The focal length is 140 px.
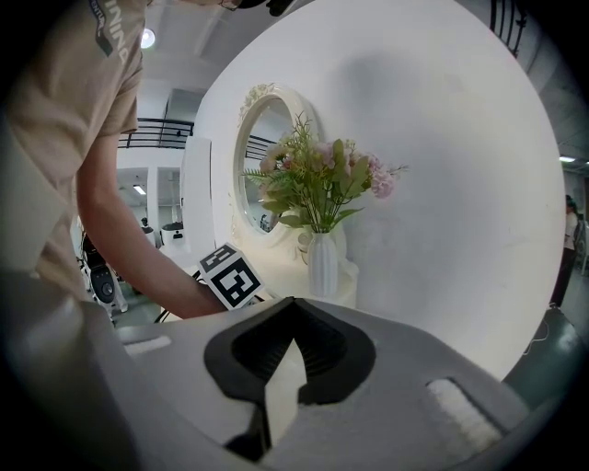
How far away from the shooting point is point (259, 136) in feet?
1.822

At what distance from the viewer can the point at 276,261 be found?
480 mm

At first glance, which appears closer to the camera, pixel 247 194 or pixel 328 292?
pixel 328 292

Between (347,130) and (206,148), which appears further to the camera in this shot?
(206,148)

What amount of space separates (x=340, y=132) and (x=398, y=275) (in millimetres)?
353

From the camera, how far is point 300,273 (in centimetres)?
37.8

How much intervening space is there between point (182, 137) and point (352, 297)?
488.6 cm

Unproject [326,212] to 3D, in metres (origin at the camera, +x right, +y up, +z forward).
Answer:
(0.055, 0.037, 0.245)

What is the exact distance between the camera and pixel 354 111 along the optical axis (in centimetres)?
25.1

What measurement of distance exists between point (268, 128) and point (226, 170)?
0.512 m

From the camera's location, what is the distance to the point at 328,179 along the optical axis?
0.216 metres

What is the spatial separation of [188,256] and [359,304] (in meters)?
1.537

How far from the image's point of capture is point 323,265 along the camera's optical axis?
0.252m

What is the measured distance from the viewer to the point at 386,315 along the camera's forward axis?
0.896 feet

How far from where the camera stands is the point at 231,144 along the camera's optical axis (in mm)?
774

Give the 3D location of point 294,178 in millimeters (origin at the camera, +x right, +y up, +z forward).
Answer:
(-1, 90, 220)

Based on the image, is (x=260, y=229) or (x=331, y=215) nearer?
(x=331, y=215)

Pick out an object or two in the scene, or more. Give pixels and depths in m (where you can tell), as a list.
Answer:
- curved white wall (443, 183)
- table (293, 280): 0.345 m
